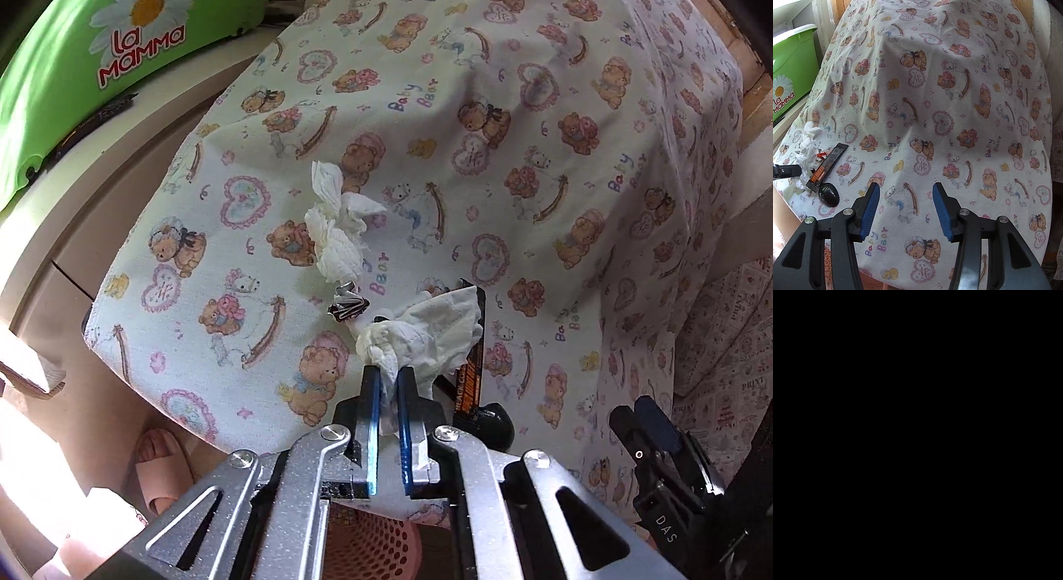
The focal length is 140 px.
Measured from the camera, the closer of the spot at (806, 104) and the spot at (797, 219) is the spot at (797, 219).
The camera sees the spot at (857, 98) at a depth of 8.4 inches.
The scene depth at the black spoon @ (829, 196) is 5.8 inches.
